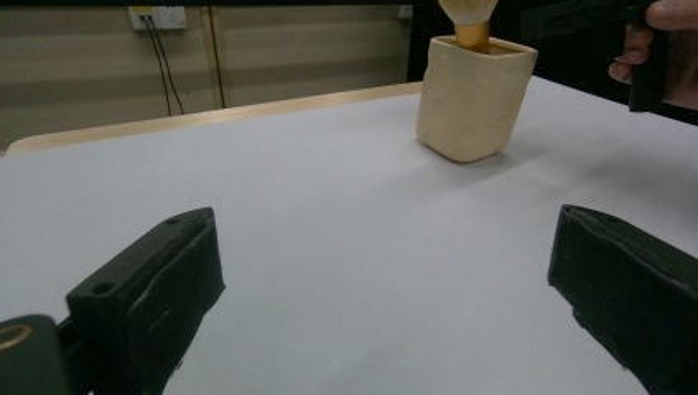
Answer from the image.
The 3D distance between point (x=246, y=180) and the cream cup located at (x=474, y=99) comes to 219 mm.
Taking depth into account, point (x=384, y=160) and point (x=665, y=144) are 370 mm apart.
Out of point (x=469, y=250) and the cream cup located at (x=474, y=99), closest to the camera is point (x=469, y=250).
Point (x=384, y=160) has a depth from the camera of 365 mm.
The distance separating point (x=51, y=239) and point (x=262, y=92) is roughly 1430 mm.
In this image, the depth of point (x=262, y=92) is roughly 1576 mm.
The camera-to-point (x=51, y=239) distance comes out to 246 mm.
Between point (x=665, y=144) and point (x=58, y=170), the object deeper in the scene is point (x=665, y=144).
